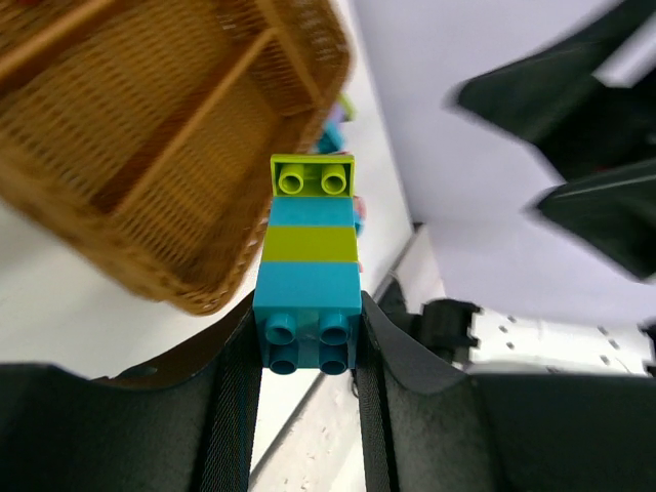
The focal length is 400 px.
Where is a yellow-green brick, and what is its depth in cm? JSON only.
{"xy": [333, 245], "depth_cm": 13.2}
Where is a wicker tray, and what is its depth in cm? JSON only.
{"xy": [147, 110], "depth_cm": 31.7}
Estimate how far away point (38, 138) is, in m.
0.25
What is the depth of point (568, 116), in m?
0.22
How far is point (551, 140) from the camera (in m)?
0.23
